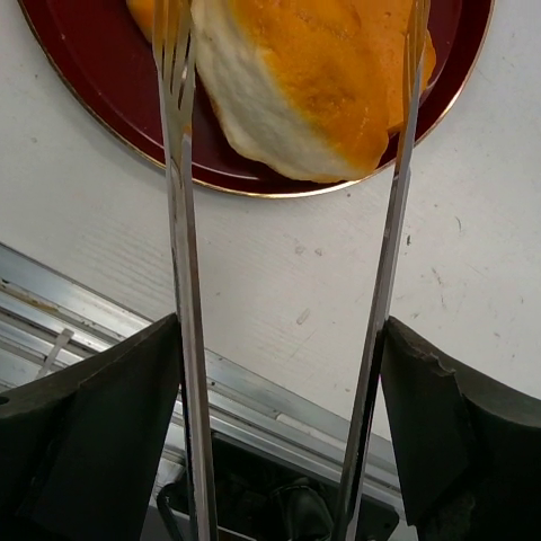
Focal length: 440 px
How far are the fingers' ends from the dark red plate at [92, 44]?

approx. 23.4 centimeters

